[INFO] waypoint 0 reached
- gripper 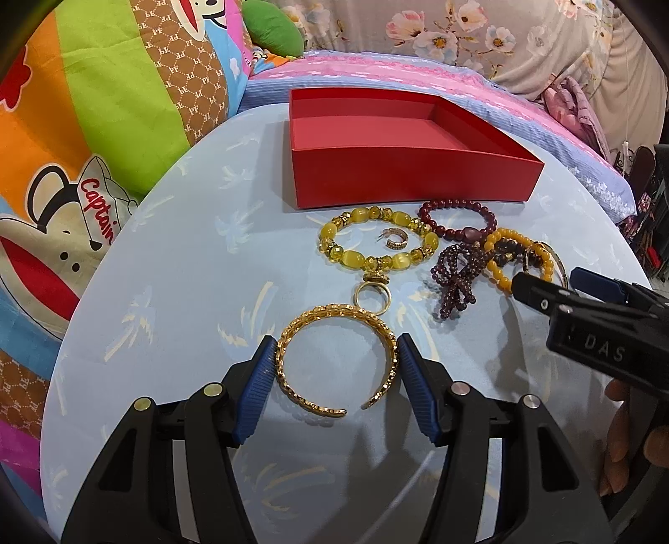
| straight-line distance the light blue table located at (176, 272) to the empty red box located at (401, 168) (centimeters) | 17.4 |
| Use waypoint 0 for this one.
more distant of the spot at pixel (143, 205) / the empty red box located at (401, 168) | spot at pixel (143, 205) |
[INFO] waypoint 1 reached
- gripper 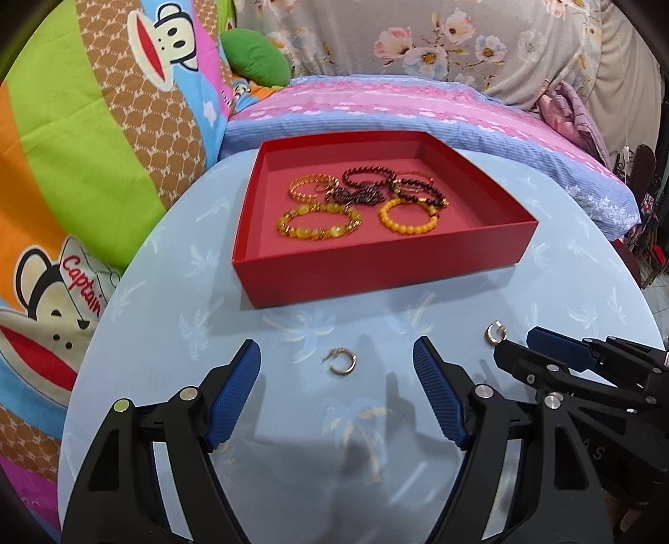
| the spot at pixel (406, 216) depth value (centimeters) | 25.2 |
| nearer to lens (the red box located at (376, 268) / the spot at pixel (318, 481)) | spot at pixel (318, 481) |
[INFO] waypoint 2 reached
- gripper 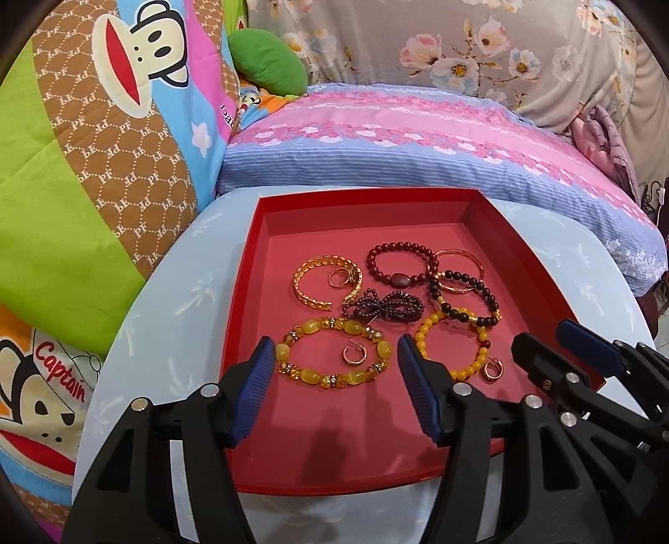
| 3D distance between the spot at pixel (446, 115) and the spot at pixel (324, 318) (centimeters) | 71.0 |
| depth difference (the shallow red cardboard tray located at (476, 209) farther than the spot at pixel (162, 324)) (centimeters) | 5.7 |
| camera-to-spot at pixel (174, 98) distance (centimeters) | 24.1 |
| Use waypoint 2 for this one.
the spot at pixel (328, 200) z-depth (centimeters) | 24.8 |
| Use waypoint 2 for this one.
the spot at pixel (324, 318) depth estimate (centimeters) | 19.1 |
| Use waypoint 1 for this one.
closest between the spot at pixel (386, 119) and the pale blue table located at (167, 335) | pale blue table located at (167, 335) |
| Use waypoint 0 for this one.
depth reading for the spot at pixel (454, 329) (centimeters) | 13.1 |
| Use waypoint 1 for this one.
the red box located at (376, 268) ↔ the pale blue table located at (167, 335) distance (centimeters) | 16.7 |
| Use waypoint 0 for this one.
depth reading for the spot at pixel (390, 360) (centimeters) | 12.1 |
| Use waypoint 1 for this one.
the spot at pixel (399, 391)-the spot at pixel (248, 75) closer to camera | spot at pixel (399, 391) |
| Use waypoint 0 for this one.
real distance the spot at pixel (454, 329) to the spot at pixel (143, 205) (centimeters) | 28.6 |
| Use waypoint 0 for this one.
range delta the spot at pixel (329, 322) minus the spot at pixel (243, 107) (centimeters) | -31.5 |
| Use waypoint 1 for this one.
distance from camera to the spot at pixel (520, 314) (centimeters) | 16.7 |
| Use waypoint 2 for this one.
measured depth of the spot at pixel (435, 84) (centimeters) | 82.3 |
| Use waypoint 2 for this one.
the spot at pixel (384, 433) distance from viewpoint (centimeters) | 13.7 |
